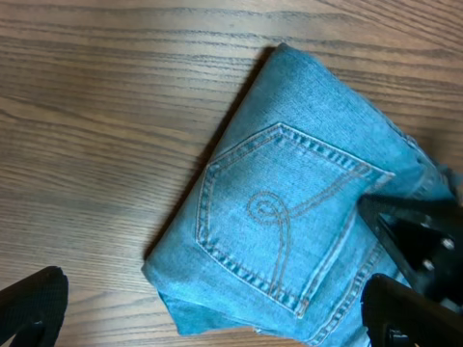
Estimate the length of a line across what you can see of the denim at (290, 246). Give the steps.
Real size ≈ 20.9 cm
Opposite edges: (242, 326), (375, 107)
Apparent size = sqrt((375 - 242)^2 + (326 - 107)^2) = 256 px
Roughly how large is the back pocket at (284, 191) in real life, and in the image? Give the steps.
Real size ≈ 12.2 cm
Opposite edges: (232, 273), (319, 139)
Apparent size = sqrt((319 - 232)^2 + (273 - 139)^2) = 160 px
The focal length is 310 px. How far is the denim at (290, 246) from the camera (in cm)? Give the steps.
Distance = focal length * real size / apparent size = 310 * 20.9 / 256 = 25.3 cm
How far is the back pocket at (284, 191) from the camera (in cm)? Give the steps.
Distance = focal length * real size / apparent size = 310 * 12.2 / 160 = 23.6 cm
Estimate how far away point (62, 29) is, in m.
0.21
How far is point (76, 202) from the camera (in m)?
0.26
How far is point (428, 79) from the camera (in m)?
0.27
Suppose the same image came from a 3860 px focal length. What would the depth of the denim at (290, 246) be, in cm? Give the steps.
Distance = focal length * real size / apparent size = 3860 * 20.9 / 256 = 315.1 cm
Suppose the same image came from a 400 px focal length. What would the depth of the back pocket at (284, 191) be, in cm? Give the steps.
Distance = focal length * real size / apparent size = 400 * 12.2 / 160 = 30.5 cm
